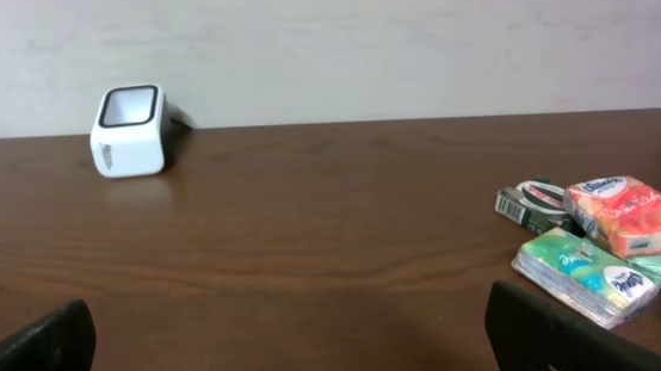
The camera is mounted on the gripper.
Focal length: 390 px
### Relative to the gripper, is the orange-red pack at [612, 204] on the left? True or false?
false

### In gripper-forward terms, how far away is the orange-red pack at [612, 204] from the tips (m)?
0.20

